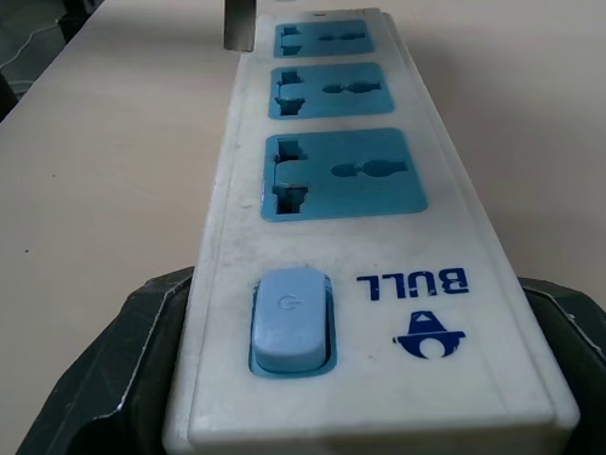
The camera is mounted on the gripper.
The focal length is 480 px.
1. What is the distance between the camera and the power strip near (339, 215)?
Approximately 90 mm.
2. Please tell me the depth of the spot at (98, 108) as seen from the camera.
Approximately 208 mm.
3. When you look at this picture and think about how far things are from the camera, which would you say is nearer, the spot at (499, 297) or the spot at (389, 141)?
The spot at (499, 297).
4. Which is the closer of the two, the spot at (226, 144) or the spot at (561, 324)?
The spot at (561, 324).
